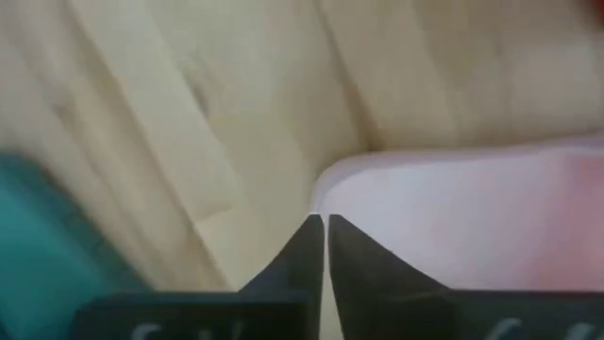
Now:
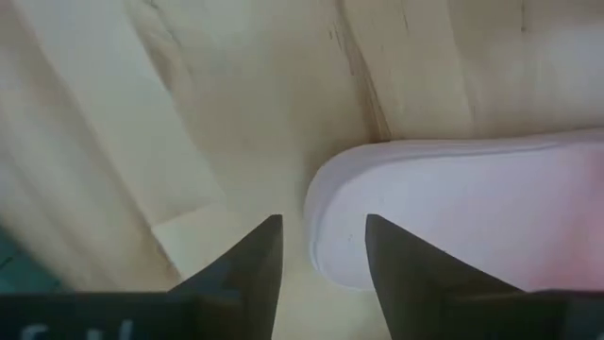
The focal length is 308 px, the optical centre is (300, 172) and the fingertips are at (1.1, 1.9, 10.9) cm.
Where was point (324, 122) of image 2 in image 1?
[325, 137]
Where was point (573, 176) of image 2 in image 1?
[551, 178]
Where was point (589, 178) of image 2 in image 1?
[568, 181]
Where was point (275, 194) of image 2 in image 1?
[287, 194]
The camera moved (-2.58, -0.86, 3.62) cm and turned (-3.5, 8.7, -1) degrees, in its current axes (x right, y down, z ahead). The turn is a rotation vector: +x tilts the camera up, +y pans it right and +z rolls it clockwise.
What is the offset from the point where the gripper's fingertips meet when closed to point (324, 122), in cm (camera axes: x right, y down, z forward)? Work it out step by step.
Match in image 1: (325, 137)
Lens distortion: small
Without the rotation = (325, 137) rotated by (3.5, -8.7, 1) degrees = (279, 118)
Parallax in x = 279 - 324 = -45 px
Pixels from centre = 279 - 300 = -21 px
Depth = (focal length · move right - pixels from centre · move ahead) / parallax = (308 · (-2.58) - (-21) · 3.62) / (-45) = (-794.64 - (-76.02)) / (-45) = -718.62 / (-45) = 16.0 cm
Right of the camera = (x - centre x) · depth / focal length = (324 - 300) · 16.0 / 308 = 1.2 cm
Down from the camera = (y - centre y) · depth / focal length = (122 - 172) · 16.0 / 308 = -2.6 cm
Offset = (right, down, depth) - fingertips = (1.2, -2.6, 16.0) - (1.1, 1.9, 10.9) = (0.1, -4.5, 5.1) cm
Would the fingertips close on that exact spot? no
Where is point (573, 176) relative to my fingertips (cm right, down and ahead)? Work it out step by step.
Match in image 1: (551, 178)
Lens distortion: small
Without the rotation = (551, 178) rotated by (3.5, -8.7, 1) degrees = (481, 163)
Parallax in x = 481 - 573 = -92 px
Pixels from centre = 481 - 300 = 181 px
Depth = (focal length · move right - pixels from centre · move ahead) / parallax = (308 · (-2.58) - 181 · 3.62) / (-92) = (-794.64 - 655.22) / (-92) = -1449.86 / (-92) = 15.8 cm
Right of the camera ≈ 14.2 cm
Down from the camera ≈ 0.2 cm
Offset = (right, down, depth) - fingertips = (14.2, 0.2, 15.8) - (1.1, 1.9, 10.9) = (13.1, -1.7, 4.9) cm
Would the fingertips close on that exact spot? no
